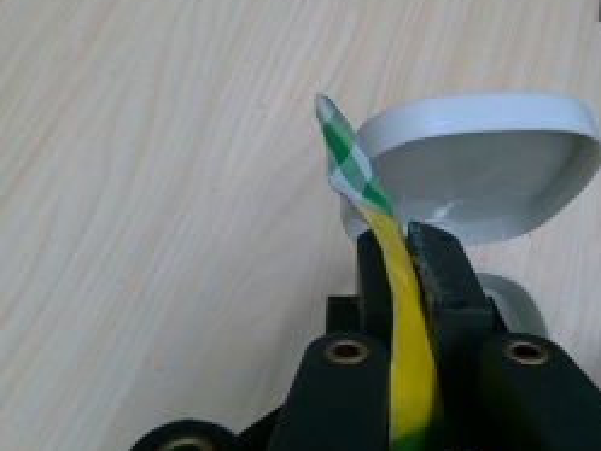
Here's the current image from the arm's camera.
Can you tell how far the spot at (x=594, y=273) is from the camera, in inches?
11.6
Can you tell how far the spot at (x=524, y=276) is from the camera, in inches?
11.6
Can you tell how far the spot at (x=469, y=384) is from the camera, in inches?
3.1
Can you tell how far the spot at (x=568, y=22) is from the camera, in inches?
14.3
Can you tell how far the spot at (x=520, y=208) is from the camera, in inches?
7.0
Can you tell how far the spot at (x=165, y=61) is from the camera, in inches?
13.9
